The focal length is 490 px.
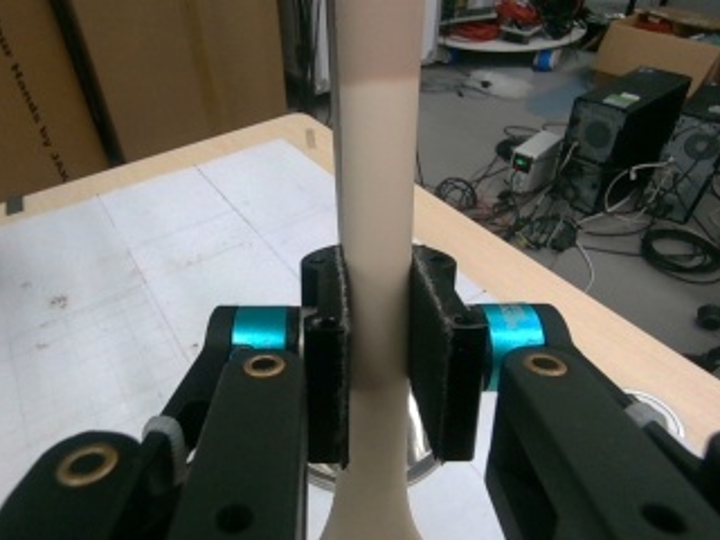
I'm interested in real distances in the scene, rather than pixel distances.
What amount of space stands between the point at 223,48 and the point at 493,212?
1.16m

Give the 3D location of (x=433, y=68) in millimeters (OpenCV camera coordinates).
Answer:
(413, -1156, 2838)

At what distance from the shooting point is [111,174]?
2.134 ft

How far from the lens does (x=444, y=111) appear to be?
7.880 ft

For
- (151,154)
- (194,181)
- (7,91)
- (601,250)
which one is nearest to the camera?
(194,181)

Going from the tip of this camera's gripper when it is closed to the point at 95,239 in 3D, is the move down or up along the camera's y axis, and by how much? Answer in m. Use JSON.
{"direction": "up", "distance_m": 0.040}

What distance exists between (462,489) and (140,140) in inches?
70.36

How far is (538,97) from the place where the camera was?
8.193 ft

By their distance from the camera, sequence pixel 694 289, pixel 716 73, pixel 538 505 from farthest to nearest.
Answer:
pixel 716 73 > pixel 694 289 > pixel 538 505

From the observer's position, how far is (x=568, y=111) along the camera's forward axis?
7.761 ft

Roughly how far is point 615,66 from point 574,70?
1.099 feet

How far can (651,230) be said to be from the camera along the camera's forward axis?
5.185ft

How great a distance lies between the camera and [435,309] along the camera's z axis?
0.08 meters

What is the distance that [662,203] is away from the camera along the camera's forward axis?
163.1cm

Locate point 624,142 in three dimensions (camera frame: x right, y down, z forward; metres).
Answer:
(0.802, -0.388, 1.549)

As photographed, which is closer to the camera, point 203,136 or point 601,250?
point 601,250

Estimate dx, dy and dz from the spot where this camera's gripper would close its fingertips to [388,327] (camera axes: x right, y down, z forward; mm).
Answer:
(5, 5, -14)

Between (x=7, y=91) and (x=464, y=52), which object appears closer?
(x=7, y=91)

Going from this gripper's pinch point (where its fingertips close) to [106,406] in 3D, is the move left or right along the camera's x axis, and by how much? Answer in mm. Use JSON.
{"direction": "left", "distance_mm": 192}

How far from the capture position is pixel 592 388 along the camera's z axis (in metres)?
0.06

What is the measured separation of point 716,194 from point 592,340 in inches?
68.69

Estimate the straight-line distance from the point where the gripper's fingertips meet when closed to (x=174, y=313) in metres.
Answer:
0.36

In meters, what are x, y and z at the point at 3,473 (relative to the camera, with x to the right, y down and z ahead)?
(-0.245, 0.140, 0.316)

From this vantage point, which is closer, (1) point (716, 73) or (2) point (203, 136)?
(2) point (203, 136)

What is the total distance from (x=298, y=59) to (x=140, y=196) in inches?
69.49

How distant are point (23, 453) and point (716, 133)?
1769 millimetres

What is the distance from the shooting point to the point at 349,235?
3.75 inches
